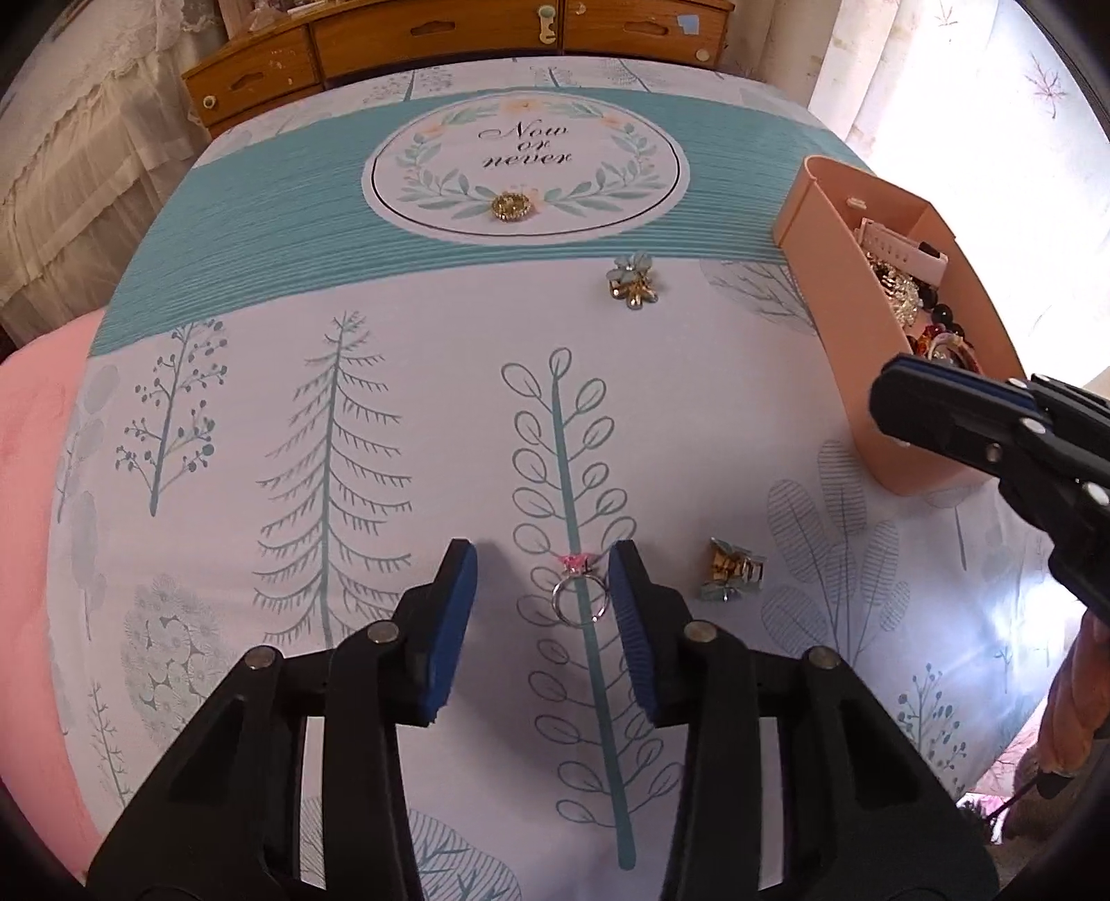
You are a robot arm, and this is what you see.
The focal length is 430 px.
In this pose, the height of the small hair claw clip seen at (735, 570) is 16mm.
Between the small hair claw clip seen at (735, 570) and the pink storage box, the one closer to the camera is the small hair claw clip.
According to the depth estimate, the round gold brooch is 184mm from the camera.
